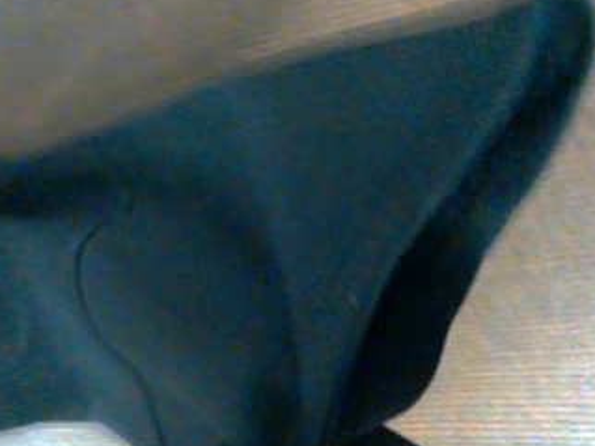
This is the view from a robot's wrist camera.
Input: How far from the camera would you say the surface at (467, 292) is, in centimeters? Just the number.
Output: 22.7
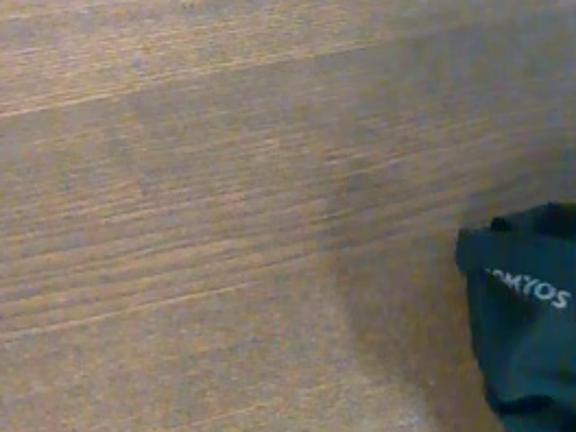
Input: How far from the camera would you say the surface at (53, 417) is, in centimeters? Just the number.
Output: 29.1
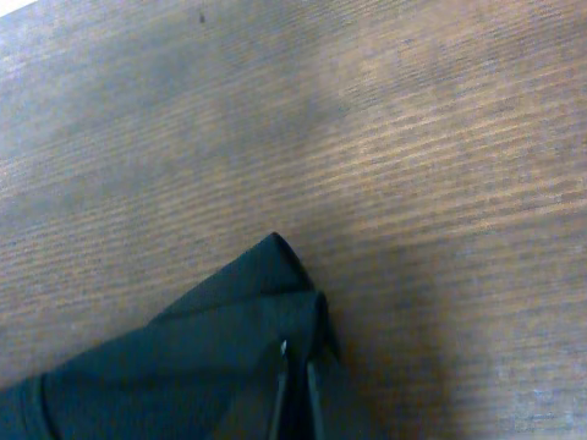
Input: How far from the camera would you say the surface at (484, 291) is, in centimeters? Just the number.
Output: 9.8
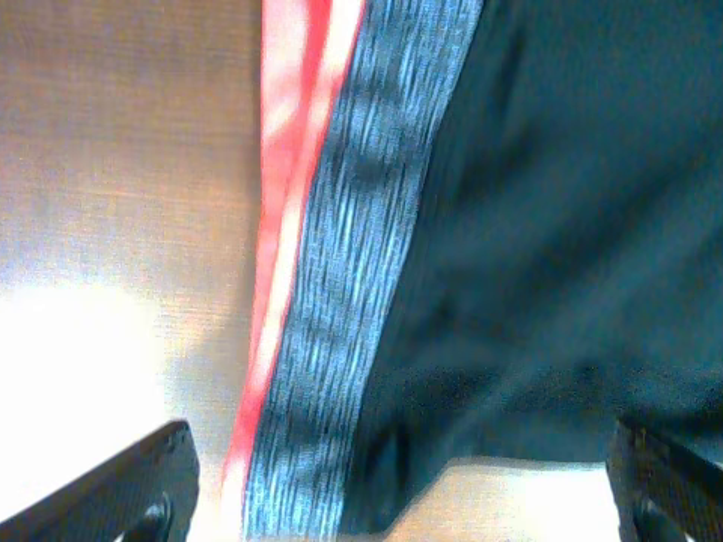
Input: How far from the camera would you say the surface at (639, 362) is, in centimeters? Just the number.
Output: 20.9
